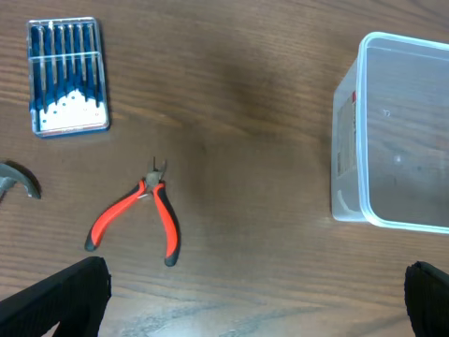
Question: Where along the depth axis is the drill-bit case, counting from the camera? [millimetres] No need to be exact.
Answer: That's 322 mm.

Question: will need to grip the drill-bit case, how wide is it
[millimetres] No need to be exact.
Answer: About 74 mm, judging by the image.

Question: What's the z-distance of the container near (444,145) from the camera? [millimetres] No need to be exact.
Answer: Around 381 mm.

